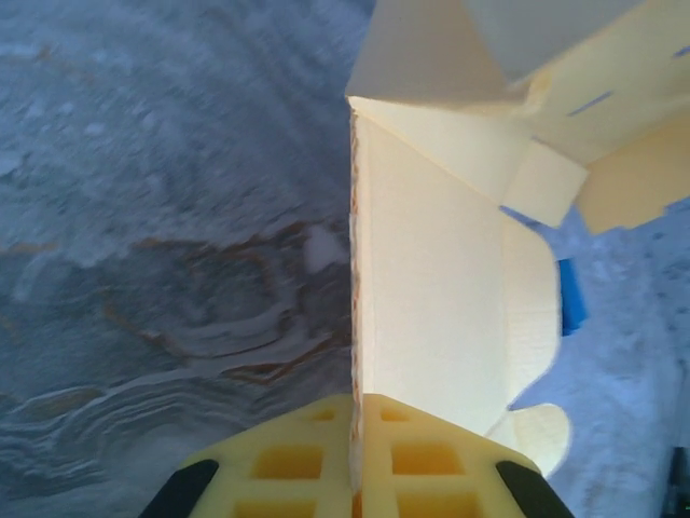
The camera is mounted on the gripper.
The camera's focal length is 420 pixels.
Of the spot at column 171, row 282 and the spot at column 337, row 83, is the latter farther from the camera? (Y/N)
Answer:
Y
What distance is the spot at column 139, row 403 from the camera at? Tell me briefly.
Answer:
Roughly 10.5 cm from the viewpoint.
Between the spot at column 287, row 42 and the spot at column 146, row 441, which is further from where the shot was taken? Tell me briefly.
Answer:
the spot at column 287, row 42
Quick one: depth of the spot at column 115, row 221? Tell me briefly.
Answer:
11.1 cm or so.
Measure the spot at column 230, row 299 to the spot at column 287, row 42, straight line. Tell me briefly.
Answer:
Approximately 11.0 cm.
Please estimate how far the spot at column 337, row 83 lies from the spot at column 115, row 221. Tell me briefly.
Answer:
It comes to 11.9 cm.
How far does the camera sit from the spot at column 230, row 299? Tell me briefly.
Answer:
The depth is 12.9 cm.
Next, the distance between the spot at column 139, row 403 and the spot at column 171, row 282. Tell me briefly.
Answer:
Around 3.2 cm, point to point.
